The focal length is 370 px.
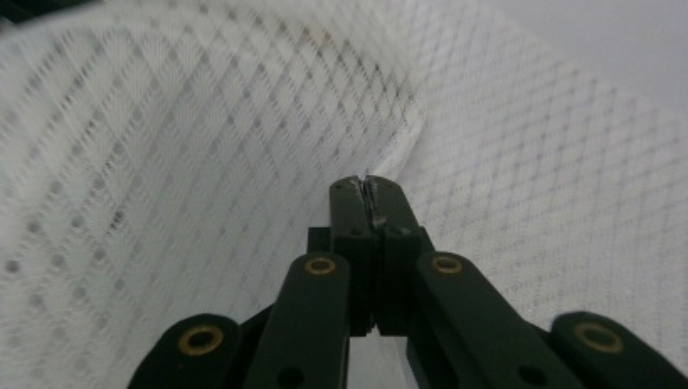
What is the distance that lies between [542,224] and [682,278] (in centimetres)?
3.9

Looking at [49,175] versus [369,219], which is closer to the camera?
[369,219]

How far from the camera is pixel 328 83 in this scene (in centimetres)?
14.2

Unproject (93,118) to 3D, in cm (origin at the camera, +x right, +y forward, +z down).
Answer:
(-10.3, 14.8, -3.1)

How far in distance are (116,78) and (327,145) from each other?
0.093 metres

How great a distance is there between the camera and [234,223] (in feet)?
0.445

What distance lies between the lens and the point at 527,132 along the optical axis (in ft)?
0.421

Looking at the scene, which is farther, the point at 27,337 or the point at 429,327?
the point at 27,337

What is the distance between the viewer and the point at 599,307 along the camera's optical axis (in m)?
0.107

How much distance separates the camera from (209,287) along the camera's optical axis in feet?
0.425

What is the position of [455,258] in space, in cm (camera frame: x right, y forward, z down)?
(2.3, 7.5, 1.3)

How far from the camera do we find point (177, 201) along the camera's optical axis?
13.7 centimetres

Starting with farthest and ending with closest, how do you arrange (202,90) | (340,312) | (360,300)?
(202,90) → (360,300) → (340,312)

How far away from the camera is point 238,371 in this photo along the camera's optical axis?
0.178 feet

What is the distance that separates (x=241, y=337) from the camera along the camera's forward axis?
57 millimetres

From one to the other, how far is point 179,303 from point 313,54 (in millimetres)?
107

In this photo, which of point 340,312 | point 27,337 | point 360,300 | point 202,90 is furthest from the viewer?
point 202,90

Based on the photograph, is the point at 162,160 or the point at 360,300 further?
the point at 162,160

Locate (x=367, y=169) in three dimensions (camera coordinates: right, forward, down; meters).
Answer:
(0.008, 0.129, -0.009)

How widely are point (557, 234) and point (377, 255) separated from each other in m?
0.069

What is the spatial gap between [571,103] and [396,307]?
10.2 cm

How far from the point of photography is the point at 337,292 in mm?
65

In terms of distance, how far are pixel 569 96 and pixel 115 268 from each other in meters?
0.173
